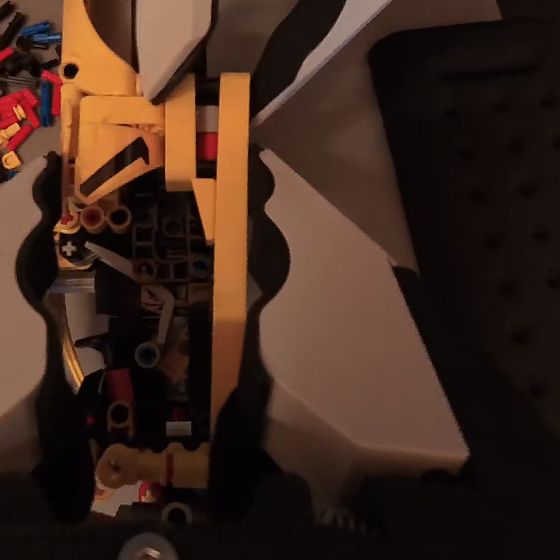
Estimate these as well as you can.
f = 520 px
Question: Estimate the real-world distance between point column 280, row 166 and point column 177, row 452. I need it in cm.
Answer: 7.1 cm

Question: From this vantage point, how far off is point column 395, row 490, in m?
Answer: 0.069 m

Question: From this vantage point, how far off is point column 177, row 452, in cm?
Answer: 12.6 cm

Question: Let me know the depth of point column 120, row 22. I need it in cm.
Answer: 15.1 cm

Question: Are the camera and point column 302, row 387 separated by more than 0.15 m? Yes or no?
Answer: No

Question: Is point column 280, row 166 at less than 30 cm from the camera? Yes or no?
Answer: Yes

